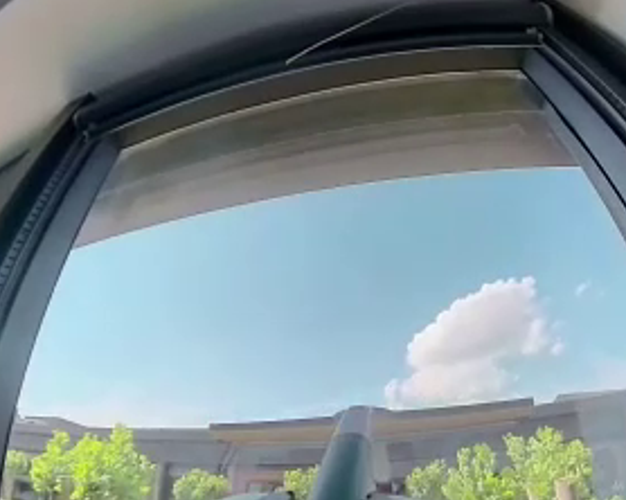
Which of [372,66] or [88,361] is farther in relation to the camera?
[372,66]

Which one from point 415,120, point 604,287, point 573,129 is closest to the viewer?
point 604,287

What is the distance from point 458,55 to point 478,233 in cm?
28.5

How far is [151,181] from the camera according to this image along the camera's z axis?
611mm

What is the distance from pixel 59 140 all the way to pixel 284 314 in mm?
521

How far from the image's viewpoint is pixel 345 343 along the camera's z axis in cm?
36.2

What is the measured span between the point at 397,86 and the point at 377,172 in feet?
0.589

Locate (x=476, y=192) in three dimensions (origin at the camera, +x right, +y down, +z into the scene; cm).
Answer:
(22.5, -8.7, 45.5)

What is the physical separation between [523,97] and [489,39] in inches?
4.97

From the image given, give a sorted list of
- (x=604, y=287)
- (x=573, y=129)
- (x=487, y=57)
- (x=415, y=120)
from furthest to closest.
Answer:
(x=415, y=120), (x=487, y=57), (x=573, y=129), (x=604, y=287)

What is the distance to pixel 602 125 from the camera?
12.83 inches

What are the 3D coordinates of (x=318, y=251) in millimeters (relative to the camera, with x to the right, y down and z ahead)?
(7, 1, 454)

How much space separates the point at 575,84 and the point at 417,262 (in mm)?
322

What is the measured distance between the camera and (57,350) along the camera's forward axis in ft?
1.335

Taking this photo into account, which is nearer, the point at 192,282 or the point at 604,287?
the point at 604,287

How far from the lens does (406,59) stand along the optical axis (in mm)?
492

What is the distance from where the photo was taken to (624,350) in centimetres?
27.0

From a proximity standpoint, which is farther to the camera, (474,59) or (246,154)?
(246,154)

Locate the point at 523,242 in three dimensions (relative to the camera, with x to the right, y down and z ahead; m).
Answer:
(0.263, -0.020, 0.389)

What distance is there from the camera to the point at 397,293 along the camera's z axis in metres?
0.390

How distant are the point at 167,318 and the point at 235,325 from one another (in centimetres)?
10.0

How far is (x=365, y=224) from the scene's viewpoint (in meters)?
0.465

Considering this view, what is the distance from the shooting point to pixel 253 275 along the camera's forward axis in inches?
17.74
